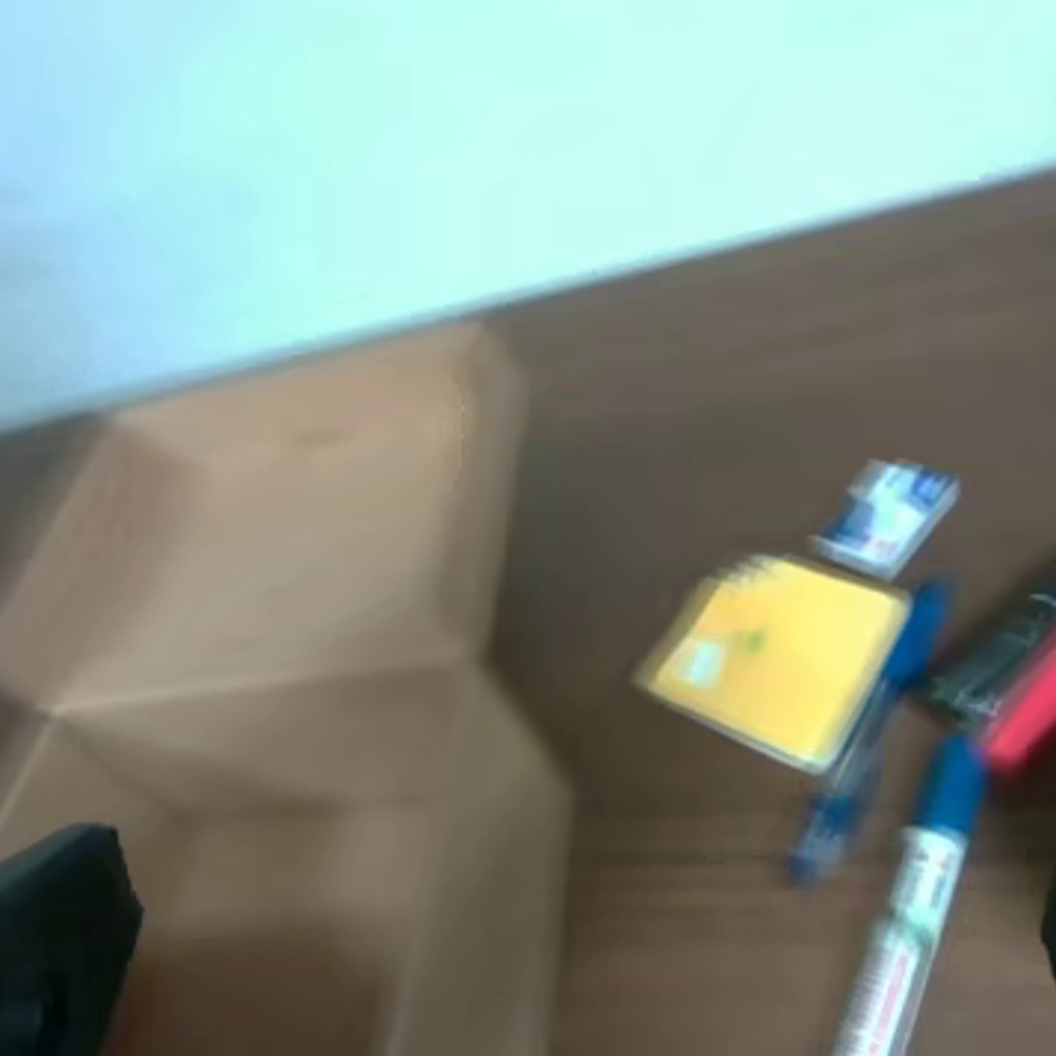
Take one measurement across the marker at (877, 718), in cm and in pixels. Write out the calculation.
Physical size ~ 13.2 cm
Endpoints: (807, 884), (936, 582)
Size in pixels = sqrt((936 - 807)**2 + (884 - 582)**2) = 328 px
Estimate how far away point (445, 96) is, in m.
0.56
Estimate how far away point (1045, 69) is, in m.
0.52
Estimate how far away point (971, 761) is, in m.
0.34
